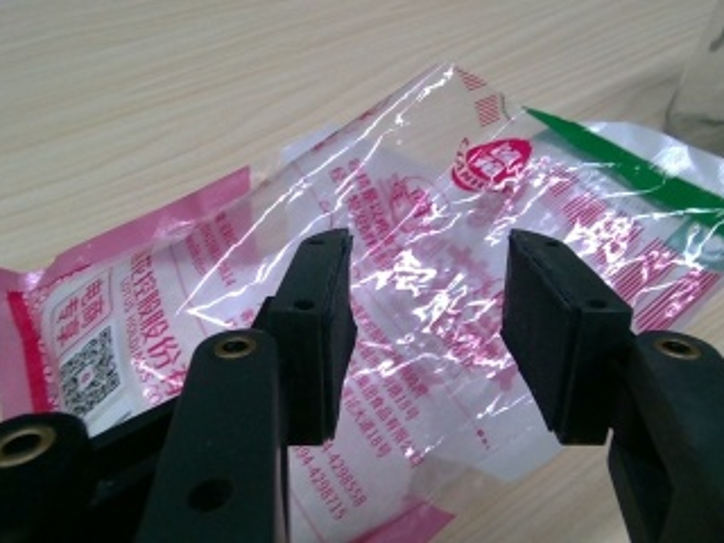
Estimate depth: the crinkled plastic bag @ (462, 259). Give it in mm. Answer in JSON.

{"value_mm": 146}

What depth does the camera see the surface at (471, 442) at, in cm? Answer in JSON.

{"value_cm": 11.8}

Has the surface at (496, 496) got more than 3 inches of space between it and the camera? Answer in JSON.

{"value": true}

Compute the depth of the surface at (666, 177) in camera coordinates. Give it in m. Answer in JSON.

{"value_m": 0.144}

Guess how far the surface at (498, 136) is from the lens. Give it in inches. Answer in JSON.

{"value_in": 6.6}

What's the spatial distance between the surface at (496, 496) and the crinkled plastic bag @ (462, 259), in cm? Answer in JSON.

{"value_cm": 7.1}

